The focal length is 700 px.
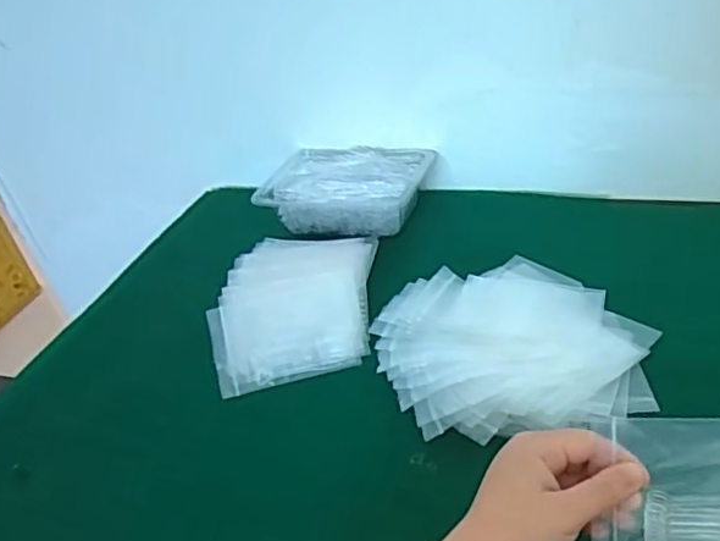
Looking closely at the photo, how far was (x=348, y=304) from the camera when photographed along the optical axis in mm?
616

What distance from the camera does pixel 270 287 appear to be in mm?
647

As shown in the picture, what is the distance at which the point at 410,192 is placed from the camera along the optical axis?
738 millimetres

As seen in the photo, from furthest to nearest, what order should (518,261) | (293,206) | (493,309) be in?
(293,206) > (518,261) > (493,309)

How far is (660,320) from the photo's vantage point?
1.848ft

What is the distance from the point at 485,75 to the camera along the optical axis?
81.0 cm

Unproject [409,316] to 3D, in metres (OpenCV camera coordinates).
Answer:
(0.043, 0.040, 0.602)

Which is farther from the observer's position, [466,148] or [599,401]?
[466,148]

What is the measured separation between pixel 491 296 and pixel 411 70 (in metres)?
0.356

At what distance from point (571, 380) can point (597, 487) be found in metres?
0.140

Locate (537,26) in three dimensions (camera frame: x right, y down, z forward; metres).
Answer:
(0.201, -0.274, 0.797)

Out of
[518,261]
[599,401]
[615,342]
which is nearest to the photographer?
[599,401]

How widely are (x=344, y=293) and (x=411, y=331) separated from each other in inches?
2.91

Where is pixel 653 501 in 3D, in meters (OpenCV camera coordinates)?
(0.165, 0.129, 0.373)

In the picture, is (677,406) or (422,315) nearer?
(677,406)

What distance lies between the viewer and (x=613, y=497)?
0.366 meters

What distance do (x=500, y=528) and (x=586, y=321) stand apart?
25.0 centimetres

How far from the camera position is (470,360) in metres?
0.540

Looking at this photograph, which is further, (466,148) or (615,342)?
(466,148)

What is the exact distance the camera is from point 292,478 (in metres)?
0.795

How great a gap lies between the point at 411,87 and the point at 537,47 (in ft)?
0.494

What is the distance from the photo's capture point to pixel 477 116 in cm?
79.7

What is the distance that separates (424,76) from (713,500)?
1.994 ft
